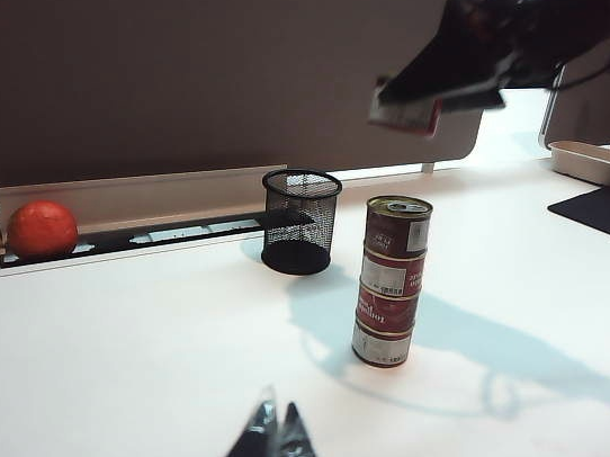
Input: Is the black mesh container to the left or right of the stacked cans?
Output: left
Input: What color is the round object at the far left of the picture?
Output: orange
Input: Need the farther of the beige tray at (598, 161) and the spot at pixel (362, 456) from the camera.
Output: the beige tray at (598, 161)
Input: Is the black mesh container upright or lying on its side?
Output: upright
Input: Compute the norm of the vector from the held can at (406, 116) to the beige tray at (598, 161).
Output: approximately 74.9 cm
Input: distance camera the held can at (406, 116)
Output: approximately 37.1 cm
